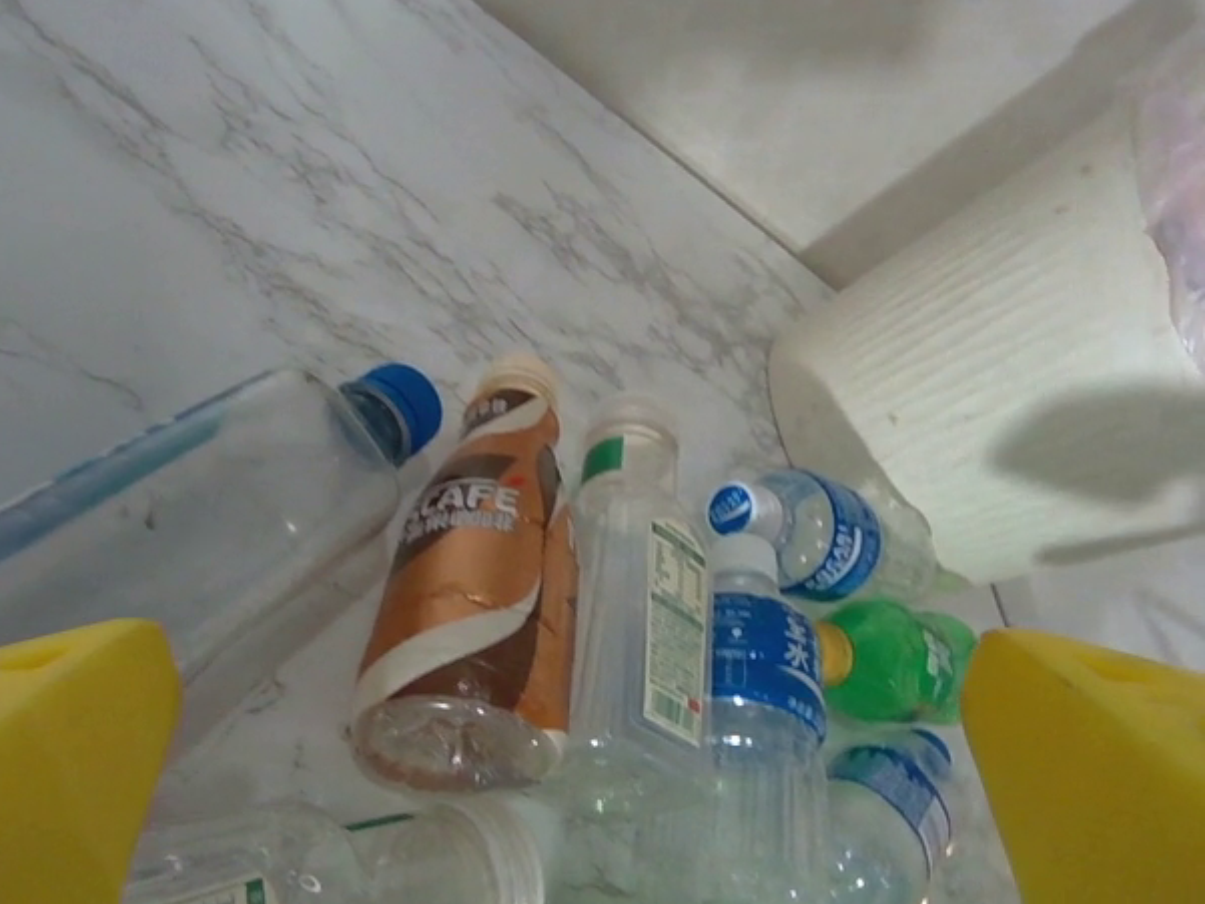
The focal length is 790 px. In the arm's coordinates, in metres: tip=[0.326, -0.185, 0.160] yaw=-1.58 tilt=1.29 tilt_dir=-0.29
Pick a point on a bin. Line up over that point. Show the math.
Bin: pixel (965, 385)
Where the gripper would land: (129, 826)
Offset right in the image ~ 0.327 m
Offset up in the image ~ 0.255 m
Image right, in the arm's axes = (cos(yaw), sin(yaw)) = (cos(-1.58), sin(-1.58)) = (-0.009, -1.000)
Image up, in the arm's axes = (-sin(yaw), cos(yaw)) = (1.000, -0.009)
Move = offset right * image right + offset up * image up = 0.327 * (-0.009, -1.000) + 0.255 * (1.000, -0.009) = (0.252, -0.329) m
Goal = tip + move = (0.326, -0.185) + (0.252, -0.329) = (0.578, -0.514) m
Distance to move = sqrt(0.252**2 + (-0.329)**2) = 0.414 m
Lined up before the move (within 0.02 m)? 0.414 >= 0.02, so no
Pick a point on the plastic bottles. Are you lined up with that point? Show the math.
Plastic bottles: pixel (634, 586)
Where the gripper would land: (129, 826)
Offset right in the image ~ 0.113 m
Offset up in the image ~ 0.081 m
Image right, in the arm's axes = (cos(yaw), sin(yaw)) = (cos(-1.58), sin(-1.58)) = (-0.009, -1.000)
Image up, in the arm's axes = (-sin(yaw), cos(yaw)) = (1.000, -0.009)
Move = offset right * image right + offset up * image up = 0.113 * (-0.009, -1.000) + 0.081 * (1.000, -0.009) = (0.080, -0.114) m
Goal = tip + move = (0.326, -0.185) + (0.080, -0.114) = (0.406, -0.299) m
Distance to move = sqrt(0.080**2 + (-0.114)**2) = 0.139 m
Lined up (within 0.02 m)? 0.139 >= 0.02, so no
